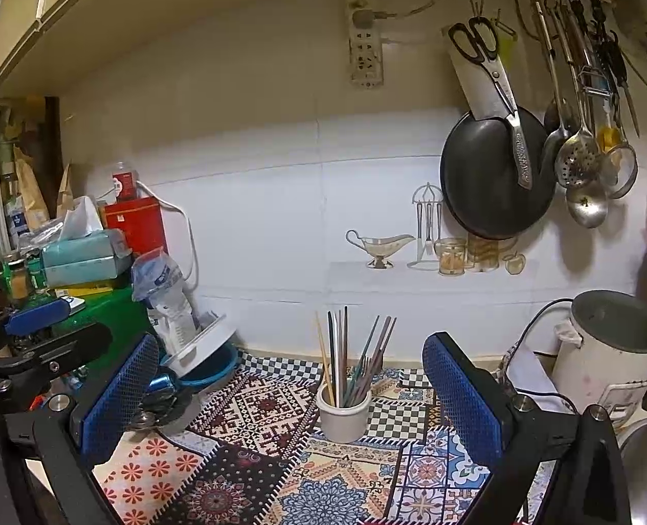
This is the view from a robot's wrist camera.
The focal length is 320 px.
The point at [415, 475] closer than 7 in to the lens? No
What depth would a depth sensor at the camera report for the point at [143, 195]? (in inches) 27.1
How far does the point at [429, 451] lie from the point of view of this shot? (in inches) 17.6
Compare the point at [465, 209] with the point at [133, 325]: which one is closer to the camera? point at [465, 209]
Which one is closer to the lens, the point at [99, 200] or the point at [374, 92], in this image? point at [374, 92]
